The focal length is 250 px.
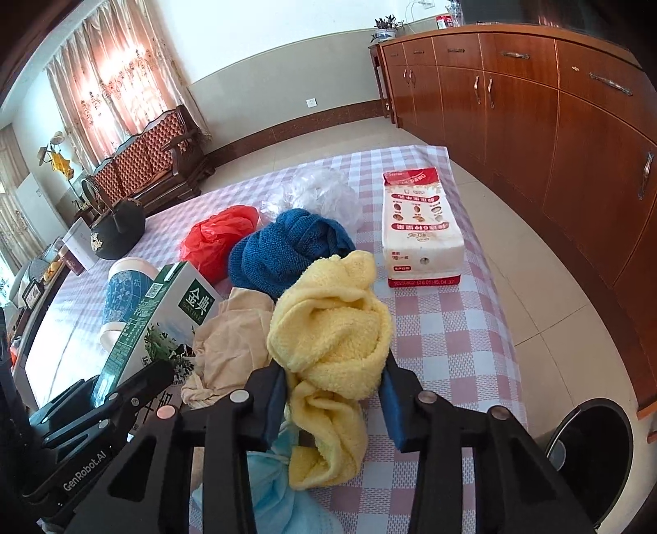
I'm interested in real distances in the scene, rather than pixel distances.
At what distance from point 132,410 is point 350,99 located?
8.774 ft

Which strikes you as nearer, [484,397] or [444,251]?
[484,397]

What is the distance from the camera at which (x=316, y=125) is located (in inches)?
84.85

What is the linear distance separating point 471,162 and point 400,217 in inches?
47.25

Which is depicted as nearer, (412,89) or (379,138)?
(412,89)

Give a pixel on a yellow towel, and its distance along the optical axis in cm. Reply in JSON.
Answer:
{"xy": [329, 327], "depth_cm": 9.7}

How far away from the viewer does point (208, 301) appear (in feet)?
0.615

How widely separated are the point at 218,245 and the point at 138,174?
281.9 cm

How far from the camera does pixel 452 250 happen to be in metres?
0.134

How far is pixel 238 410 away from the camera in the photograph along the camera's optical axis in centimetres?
6.8

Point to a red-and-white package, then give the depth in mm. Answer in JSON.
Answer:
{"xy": [419, 226], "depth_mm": 153}

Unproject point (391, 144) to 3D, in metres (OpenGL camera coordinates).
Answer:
(0.413, 0.955, -1.520)

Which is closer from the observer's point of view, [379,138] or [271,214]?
[271,214]

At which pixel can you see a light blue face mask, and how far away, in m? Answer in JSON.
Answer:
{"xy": [270, 484], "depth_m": 0.083}

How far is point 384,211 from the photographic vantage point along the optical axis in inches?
6.69

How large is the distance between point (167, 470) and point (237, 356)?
91mm

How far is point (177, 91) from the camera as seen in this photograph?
1552 mm

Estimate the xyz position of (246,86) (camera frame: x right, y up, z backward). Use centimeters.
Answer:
(-80.0, 185.6, -173.6)

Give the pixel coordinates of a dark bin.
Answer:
(591, 452)

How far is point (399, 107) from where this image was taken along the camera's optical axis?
5.126 feet

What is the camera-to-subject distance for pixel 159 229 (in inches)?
15.74
